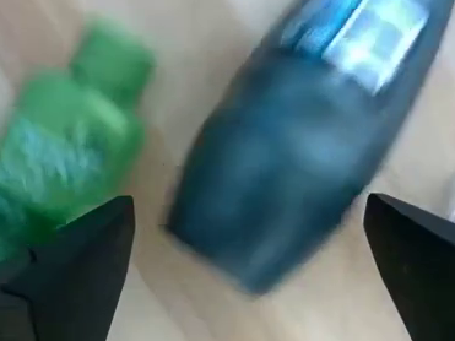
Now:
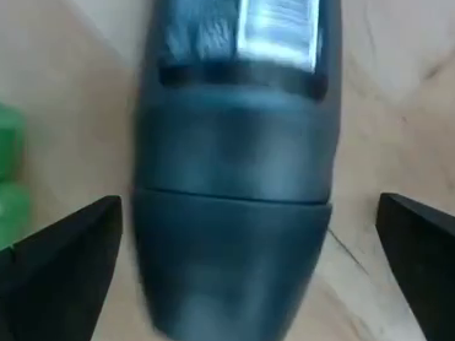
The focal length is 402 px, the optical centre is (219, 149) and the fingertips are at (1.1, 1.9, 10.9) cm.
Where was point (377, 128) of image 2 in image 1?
[453, 114]
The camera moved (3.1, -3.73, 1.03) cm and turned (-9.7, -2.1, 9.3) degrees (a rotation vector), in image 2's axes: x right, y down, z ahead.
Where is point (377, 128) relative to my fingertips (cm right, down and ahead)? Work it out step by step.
In image 1: (453, 114)
Lens distortion: small
Without the rotation = (453, 114) rotated by (9.7, 2.1, -9.3) degrees = (468, 1)
Shift in y = 1 − 128 = -127 px
Pixels from centre = 1 − 149 = -148 px
Depth = (focal length × move down − pixels from centre × move ahead) / shift = (402 × (-3.73) − (-148) × 1.03) / (-127) = (-1499.46 − (-152.44)) / (-127) = -1347.02 / (-127) = 10.6 cm
Right of the camera = (x − centre x) × depth / focal length = (377 − 219) × 10.6 / 402 = 4.2 cm
Down from the camera = (y − centre y) × depth / focal length = (128 − 149) × 10.6 / 402 = -0.6 cm
Offset = (right, down, depth) − fingertips = (4.2, -0.6, 10.6) − (1.1, 1.9, 10.9) = (3.1, -2.5, -0.3) cm
Between the fingers? no
